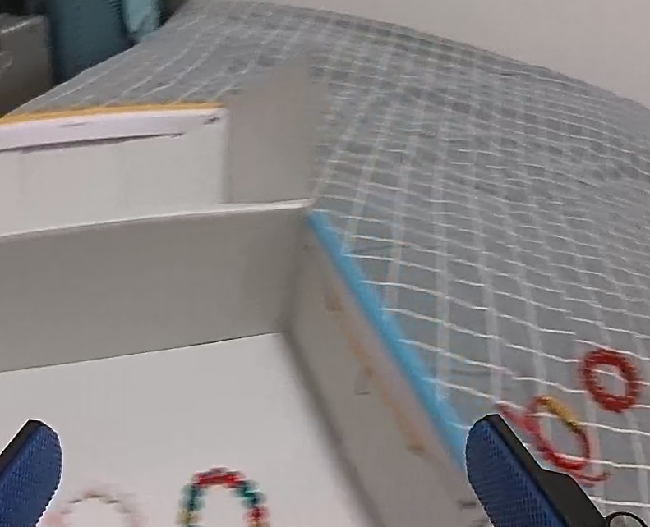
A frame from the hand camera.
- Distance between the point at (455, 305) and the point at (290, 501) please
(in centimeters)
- 25.5 centimeters.
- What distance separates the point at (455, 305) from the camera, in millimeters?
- 471 millimeters.
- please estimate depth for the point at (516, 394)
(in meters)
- 0.394 meters.
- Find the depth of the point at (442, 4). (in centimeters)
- 109.5 centimeters.
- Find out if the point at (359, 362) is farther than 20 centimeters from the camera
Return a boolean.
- True
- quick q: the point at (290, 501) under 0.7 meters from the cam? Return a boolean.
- True
